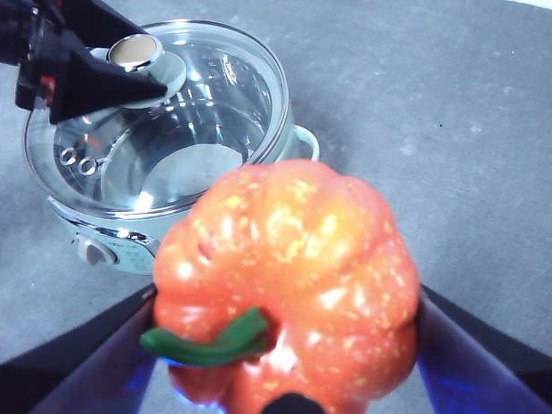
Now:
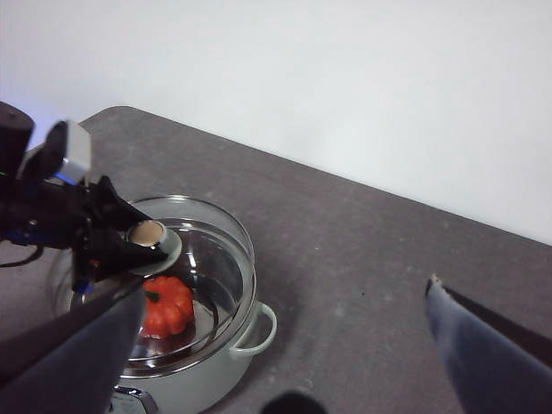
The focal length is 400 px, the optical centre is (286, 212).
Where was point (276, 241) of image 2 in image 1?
[322, 69]
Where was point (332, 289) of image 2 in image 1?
[398, 123]
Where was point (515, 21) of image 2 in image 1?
out of view
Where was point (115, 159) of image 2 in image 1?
out of view
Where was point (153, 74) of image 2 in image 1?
out of view
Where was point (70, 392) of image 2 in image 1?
on the gripper
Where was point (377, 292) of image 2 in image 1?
[461, 122]
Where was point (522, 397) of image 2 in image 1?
on the gripper
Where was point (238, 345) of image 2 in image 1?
hidden
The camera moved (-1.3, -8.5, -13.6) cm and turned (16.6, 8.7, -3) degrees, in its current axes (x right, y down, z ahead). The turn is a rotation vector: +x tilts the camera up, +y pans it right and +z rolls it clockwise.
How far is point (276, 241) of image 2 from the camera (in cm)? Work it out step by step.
Same point in image 1: (322, 69)
Lens distortion: small
With the camera's turn undone = (322, 69) rotated by (-16.6, -8.7, 3) degrees = (264, 191)
Parallax in y = 191 - 241 = -50 px
Pixels from centre = 191 - 212 = -21 px
Depth = (focal length * move down - pixels from centre * move ahead) / parallax = (400 * (-8.5) - (-21) * (-13.6)) / (-50) = (-3400 - 285.6) / (-50) = -3685.6 / (-50) = 73.7 cm
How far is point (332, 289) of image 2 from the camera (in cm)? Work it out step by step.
Same point in image 1: (398, 123)
Lens distortion: small
With the camera's turn undone = (398, 123) rotated by (-16.6, -8.7, 3) degrees = (334, 246)
Parallax in y = 246 - 289 = -43 px
Pixels from centre = 246 - 212 = 34 px
Depth = (focal length * move down - pixels from centre * move ahead) / parallax = (400 * (-8.5) - 34 * (-13.6)) / (-43) = (-3400 - (-462.4)) / (-43) = -2937.6 / (-43) = 68.3 cm
